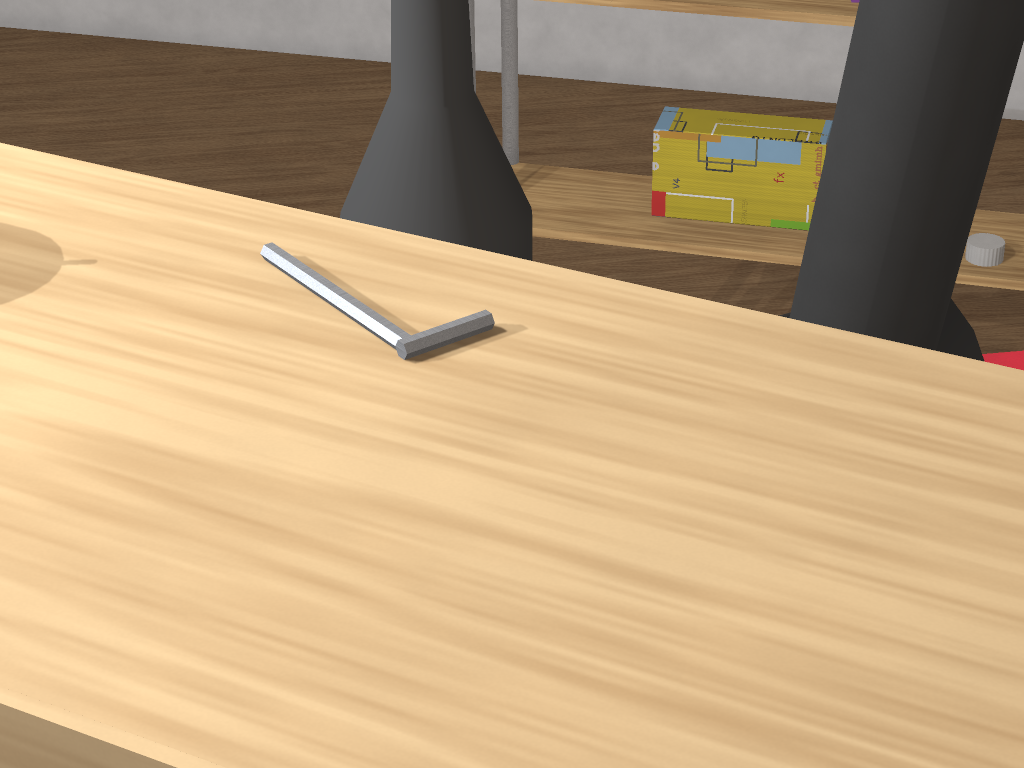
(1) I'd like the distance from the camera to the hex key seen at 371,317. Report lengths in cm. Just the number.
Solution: 50.6
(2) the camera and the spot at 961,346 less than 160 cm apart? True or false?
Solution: true
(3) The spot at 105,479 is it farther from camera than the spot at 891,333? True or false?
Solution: false
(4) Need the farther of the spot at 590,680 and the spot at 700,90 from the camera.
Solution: spot at 700,90
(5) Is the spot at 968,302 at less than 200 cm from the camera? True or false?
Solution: false
